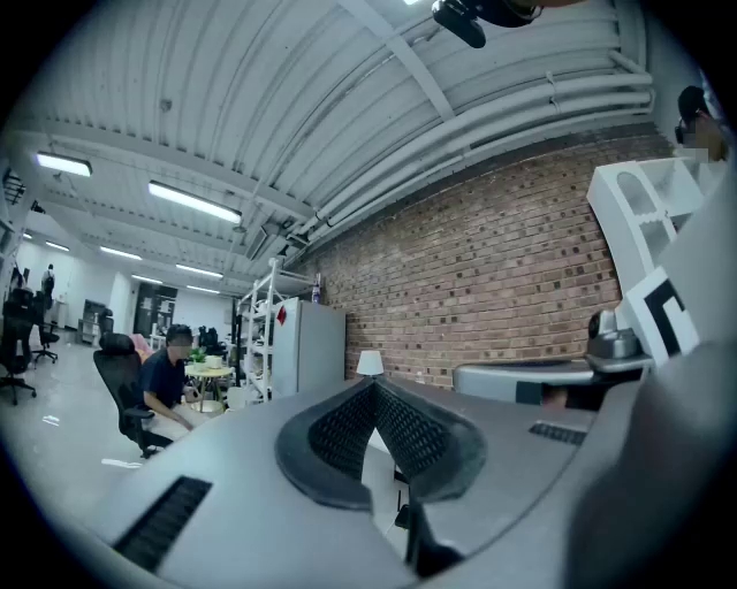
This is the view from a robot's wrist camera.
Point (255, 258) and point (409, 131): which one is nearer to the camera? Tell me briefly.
Looks like point (409, 131).
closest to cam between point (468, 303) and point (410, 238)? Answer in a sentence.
The nearer one is point (468, 303).
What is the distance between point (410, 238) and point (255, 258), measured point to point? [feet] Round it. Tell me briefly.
Roughly 10 feet.
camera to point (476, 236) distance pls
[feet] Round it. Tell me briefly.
3 feet from the camera.
